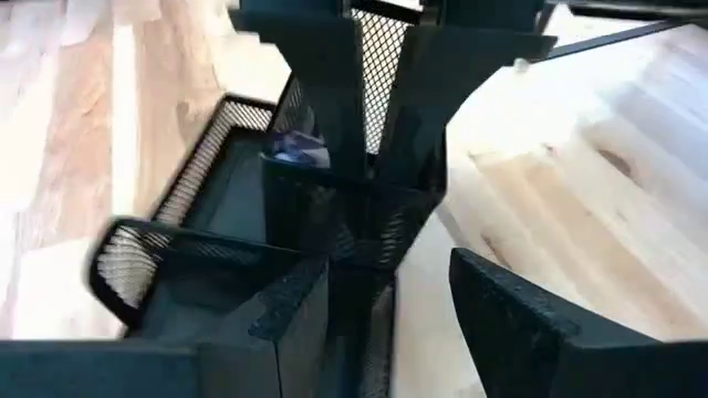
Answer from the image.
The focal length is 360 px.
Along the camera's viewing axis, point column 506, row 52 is 8.0 cm out.
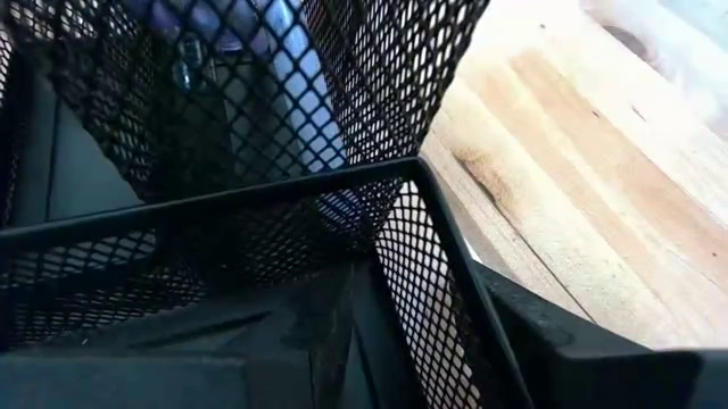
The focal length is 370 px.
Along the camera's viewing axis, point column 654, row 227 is 13.2 cm out.
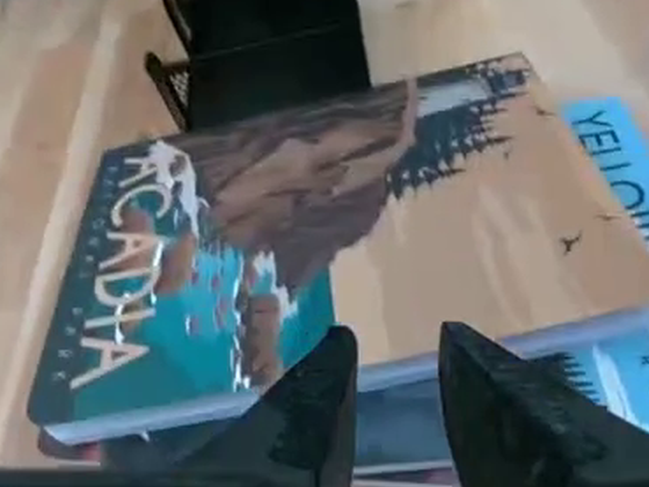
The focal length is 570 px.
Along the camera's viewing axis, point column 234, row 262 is 21.8 cm out.
